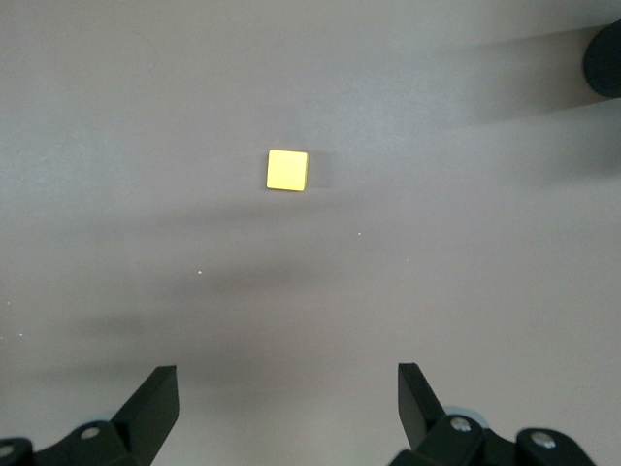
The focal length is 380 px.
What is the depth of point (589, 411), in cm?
59.2
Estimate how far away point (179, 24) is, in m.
0.503
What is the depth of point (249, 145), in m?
0.531
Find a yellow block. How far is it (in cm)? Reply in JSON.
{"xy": [287, 165], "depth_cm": 49.0}
